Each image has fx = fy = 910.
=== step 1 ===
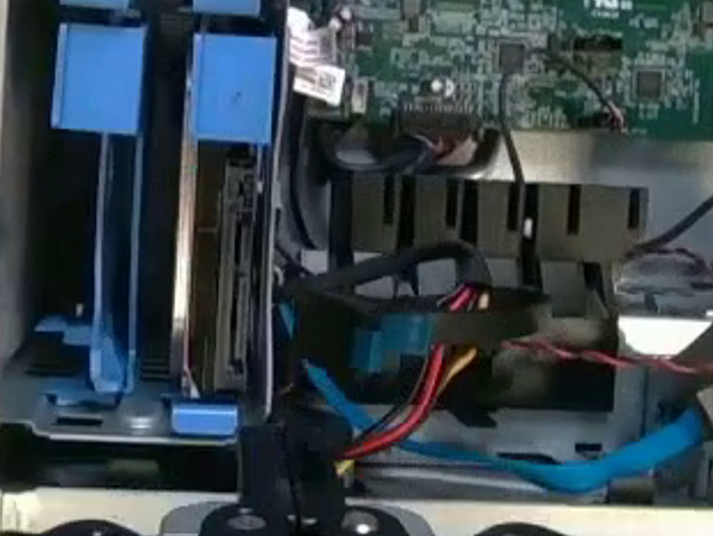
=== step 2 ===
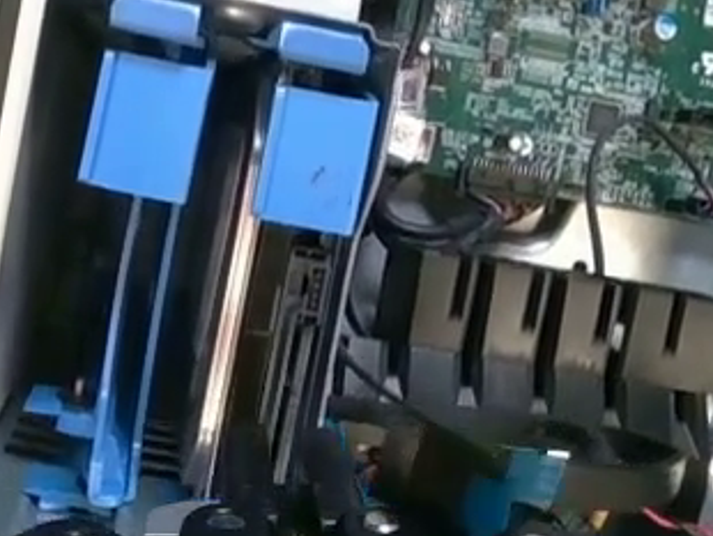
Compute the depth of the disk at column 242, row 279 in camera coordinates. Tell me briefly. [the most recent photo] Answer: About 18.6 cm from the camera.
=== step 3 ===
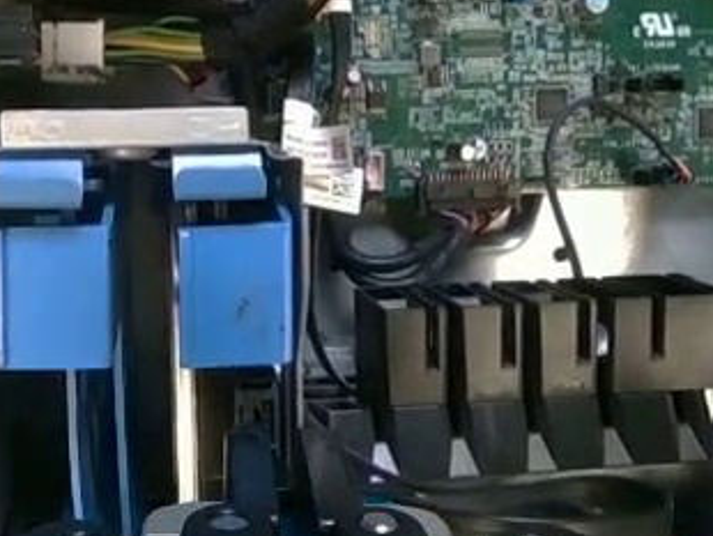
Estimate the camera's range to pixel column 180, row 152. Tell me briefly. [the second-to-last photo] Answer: Roughly 17.0 cm.
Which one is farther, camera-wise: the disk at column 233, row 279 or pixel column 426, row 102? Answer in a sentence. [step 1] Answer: Pixel column 426, row 102 is the farther one.
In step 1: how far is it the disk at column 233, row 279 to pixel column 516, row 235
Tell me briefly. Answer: Roughly 11.2 cm.
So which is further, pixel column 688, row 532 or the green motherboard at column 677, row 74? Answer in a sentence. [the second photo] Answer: I'd go with the green motherboard at column 677, row 74.
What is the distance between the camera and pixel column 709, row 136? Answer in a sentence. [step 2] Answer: That's 34.3 cm.
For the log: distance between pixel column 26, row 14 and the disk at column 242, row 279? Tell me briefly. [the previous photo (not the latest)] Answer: Straight line: 6.9 cm.
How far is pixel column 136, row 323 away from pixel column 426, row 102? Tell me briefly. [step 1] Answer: ~16.7 cm
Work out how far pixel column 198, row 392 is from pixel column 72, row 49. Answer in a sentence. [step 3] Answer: The distance is about 8.6 cm.
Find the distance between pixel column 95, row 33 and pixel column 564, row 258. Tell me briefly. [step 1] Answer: 17.3 cm
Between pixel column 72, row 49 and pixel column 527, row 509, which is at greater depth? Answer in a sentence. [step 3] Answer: The more distant is pixel column 527, row 509.
